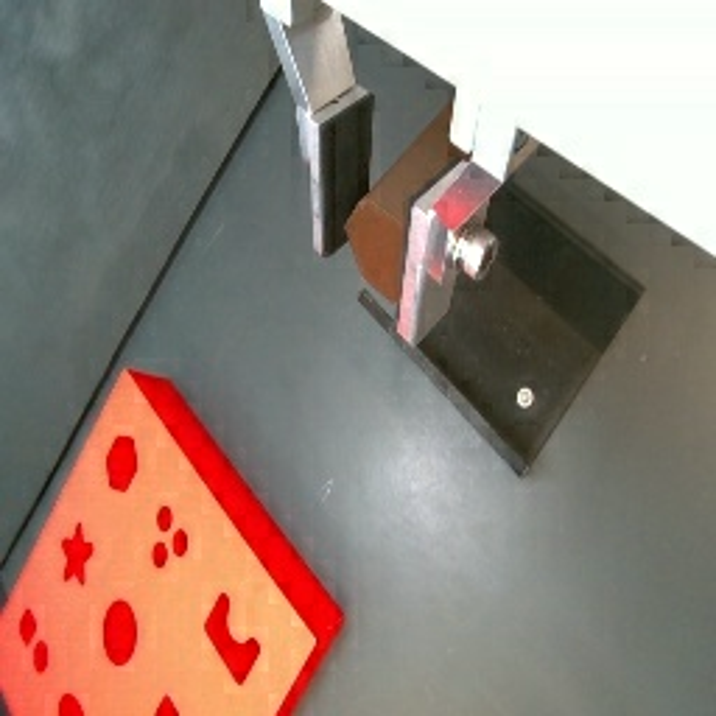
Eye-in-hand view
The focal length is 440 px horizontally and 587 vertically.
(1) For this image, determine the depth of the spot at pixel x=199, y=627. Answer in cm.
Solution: 30cm
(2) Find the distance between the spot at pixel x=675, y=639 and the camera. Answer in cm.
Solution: 25cm
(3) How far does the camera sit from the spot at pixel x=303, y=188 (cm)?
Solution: 38cm
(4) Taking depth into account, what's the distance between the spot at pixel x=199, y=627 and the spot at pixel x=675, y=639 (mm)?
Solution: 297mm
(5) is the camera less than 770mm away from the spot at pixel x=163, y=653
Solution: yes
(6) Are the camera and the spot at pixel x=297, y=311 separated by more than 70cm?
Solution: no
